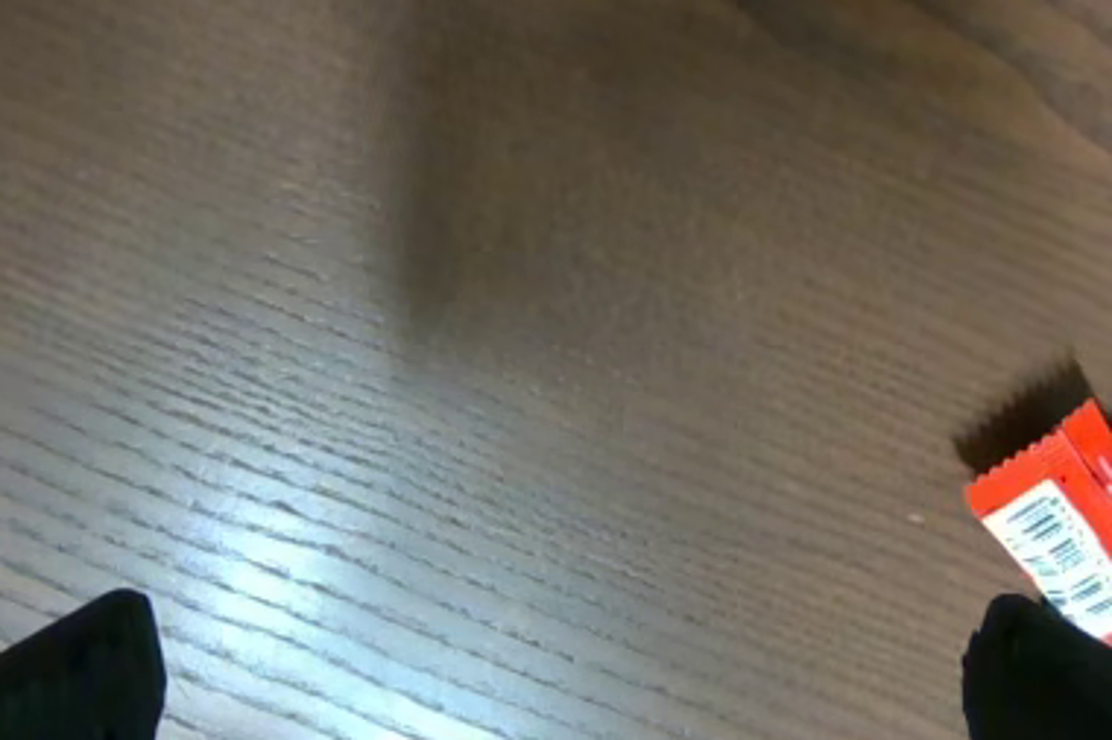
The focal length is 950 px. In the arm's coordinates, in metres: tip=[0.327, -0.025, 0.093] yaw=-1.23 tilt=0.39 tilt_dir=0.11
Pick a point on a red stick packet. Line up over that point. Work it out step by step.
Red stick packet: pixel (1060, 501)
Going straight down, the gripper lands at: (509, 434)
Gap right in the picture ≈ 0.110 m
Gap up in the picture ≈ -0.010 m
Picture right, in the arm's axes = (cos(yaw), sin(yaw)) = (cos(-1.23), sin(-1.23)) = (0.334, -0.942)
Picture up, in the arm's axes = (-sin(yaw), cos(yaw)) = (0.942, 0.334)
Move = gap right · picture right + gap up · picture up = 0.110 · (0.334, -0.942) + (-0.010) · (0.942, 0.334) = (0.027, -0.107) m
Target = tip + move = (0.327, -0.025) + (0.027, -0.107) = (0.354, -0.132) m
Length of the move = √(0.027² + (-0.107)²) = 0.110 m
Lined up before moving (within 0.02 m)? 0.110 ≥ 0.02, so no
